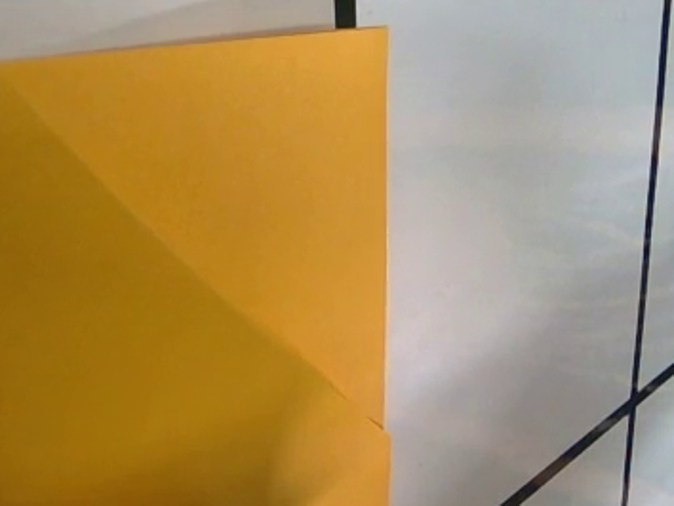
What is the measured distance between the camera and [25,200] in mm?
66

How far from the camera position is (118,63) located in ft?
0.236

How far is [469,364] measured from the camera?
132mm

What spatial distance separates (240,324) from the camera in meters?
0.087

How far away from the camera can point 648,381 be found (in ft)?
0.646

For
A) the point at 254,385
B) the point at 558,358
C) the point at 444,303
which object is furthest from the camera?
the point at 558,358

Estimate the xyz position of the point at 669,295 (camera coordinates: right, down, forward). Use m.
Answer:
(0.084, 0.011, 0.197)

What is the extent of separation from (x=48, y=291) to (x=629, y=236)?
0.138 meters

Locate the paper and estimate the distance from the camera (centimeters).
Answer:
(61, 314), 7.0 centimeters

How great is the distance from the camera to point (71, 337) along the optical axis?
2.80 inches

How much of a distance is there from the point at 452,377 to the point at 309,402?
0.126ft

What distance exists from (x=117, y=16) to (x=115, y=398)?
3.8cm

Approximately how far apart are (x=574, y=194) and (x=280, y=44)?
82 millimetres

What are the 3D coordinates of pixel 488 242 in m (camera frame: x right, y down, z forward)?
(0.025, -0.002, 0.130)

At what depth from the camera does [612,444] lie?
18.7cm

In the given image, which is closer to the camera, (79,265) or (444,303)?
(79,265)

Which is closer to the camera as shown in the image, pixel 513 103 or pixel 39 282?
pixel 39 282

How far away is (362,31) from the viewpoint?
0.098 metres
